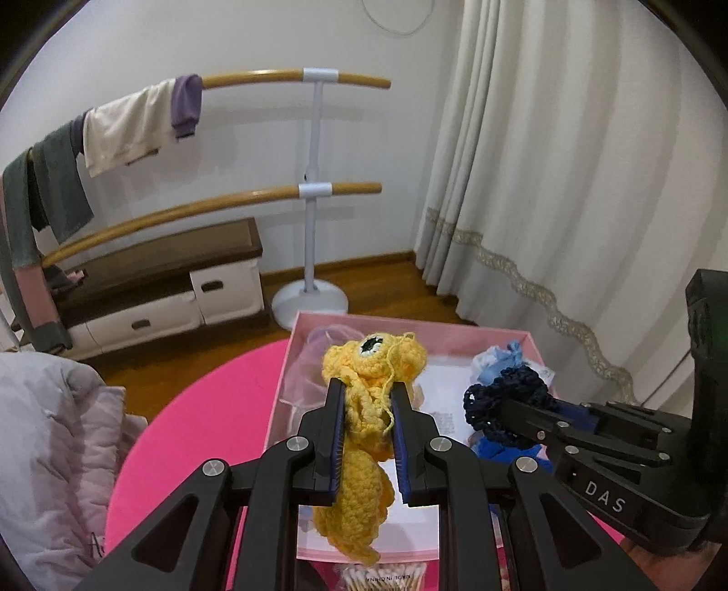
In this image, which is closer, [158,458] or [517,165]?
[158,458]

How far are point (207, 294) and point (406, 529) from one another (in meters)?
1.091

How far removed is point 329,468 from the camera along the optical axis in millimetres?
68

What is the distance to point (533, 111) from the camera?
0.682 m

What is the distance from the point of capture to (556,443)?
101mm

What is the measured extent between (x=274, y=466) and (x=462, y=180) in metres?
1.316

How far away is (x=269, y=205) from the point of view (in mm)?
1187

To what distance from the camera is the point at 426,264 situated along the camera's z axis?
1.610m

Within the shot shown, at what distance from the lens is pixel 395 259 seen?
1776 mm

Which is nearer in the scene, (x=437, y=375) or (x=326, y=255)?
(x=437, y=375)

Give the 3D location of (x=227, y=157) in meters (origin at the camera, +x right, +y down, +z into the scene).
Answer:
(-0.557, -0.649, 0.963)

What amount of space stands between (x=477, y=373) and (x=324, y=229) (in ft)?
4.284

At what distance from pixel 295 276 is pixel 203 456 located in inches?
53.99

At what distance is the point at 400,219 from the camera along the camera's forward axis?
159.3cm

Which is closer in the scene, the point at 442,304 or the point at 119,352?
the point at 119,352

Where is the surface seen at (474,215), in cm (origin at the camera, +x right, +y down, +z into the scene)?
(51.9, -44.0, 116.5)

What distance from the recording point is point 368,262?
170.9cm
